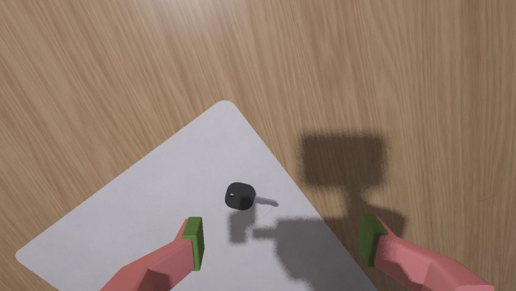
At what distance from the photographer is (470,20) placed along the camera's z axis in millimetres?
194

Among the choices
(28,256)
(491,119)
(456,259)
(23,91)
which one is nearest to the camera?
(23,91)

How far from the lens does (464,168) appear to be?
0.784 feet

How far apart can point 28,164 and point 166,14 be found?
17.2cm

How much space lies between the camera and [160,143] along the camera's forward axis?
0.724ft

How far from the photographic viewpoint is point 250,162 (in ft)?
0.752

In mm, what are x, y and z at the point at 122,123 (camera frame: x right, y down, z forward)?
(-108, -18, 213)

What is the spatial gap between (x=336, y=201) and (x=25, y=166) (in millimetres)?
271

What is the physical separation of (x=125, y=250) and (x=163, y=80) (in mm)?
171

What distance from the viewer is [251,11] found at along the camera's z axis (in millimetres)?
187

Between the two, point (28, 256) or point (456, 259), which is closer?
point (28, 256)

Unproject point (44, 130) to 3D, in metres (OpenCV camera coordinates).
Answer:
(-0.170, -0.012, 0.213)

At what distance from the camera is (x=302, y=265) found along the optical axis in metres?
0.274

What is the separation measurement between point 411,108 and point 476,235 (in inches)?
6.40

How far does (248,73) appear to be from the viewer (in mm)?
203

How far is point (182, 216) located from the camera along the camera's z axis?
247 millimetres

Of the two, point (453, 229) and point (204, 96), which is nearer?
point (204, 96)
